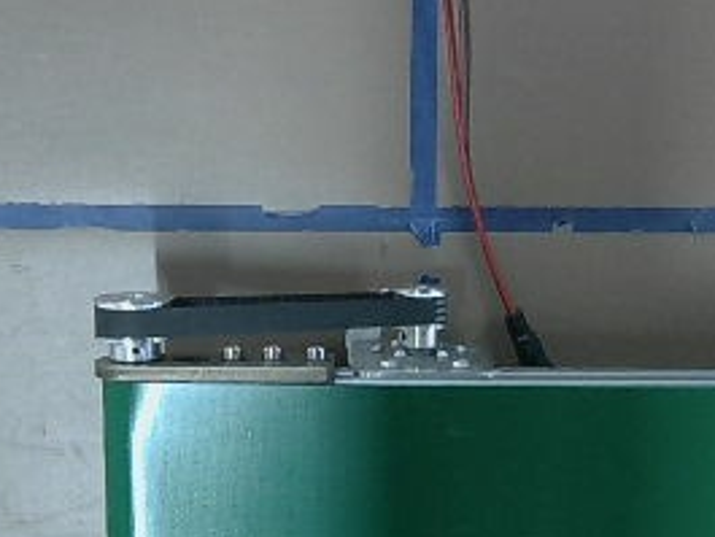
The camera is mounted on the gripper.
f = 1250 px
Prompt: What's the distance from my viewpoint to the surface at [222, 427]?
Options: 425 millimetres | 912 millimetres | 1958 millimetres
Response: 425 millimetres

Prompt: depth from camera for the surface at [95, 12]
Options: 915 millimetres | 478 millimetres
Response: 478 millimetres

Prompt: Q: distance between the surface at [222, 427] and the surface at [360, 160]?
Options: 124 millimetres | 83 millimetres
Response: 124 millimetres

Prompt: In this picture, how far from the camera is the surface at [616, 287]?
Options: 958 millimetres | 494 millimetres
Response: 494 millimetres

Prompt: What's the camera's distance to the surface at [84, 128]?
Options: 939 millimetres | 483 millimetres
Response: 483 millimetres

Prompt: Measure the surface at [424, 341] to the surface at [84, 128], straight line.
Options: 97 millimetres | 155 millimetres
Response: 155 millimetres

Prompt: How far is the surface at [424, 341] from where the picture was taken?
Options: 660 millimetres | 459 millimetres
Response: 459 millimetres

